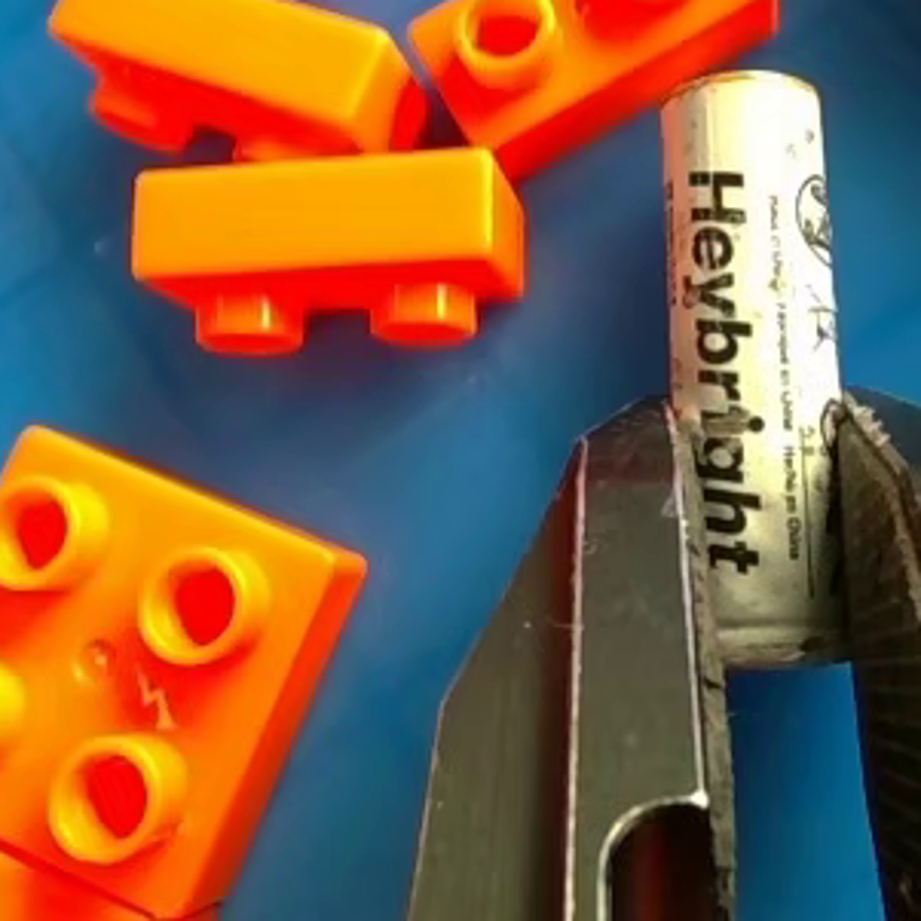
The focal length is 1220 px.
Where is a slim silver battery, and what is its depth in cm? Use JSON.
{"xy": [757, 368], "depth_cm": 9.1}
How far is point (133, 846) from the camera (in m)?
0.088
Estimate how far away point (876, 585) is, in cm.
7.8
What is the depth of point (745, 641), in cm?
8.7
